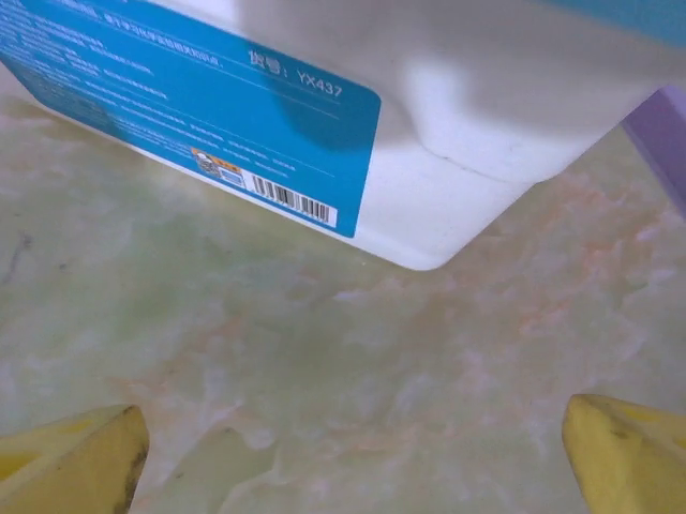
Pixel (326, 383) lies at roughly 19.4cm from the camera.
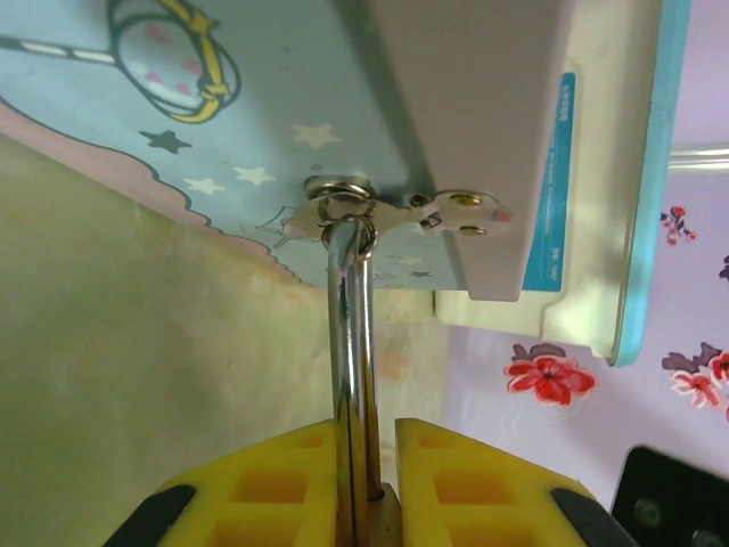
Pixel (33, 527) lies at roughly 7.2cm from the camera.
